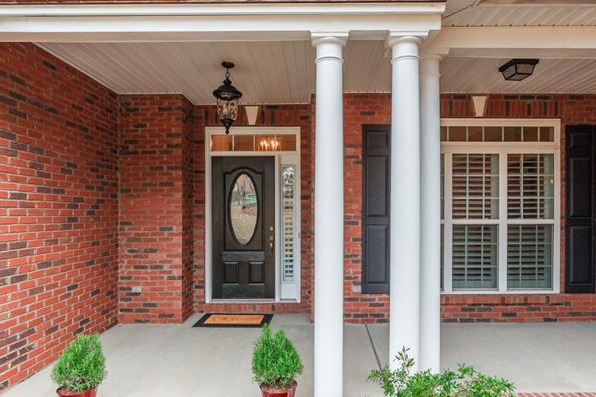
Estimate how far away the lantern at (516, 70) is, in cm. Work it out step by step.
Edge pixels: (498, 70), (535, 70)
Physical size ~ 37.0 cm
Size in pixels = 535 - 498 = 37 px
Focal length ~ 360 px
Depth = focal length * physical size / size in pixels = 360 * 37.0 / 37 = 360.0 cm
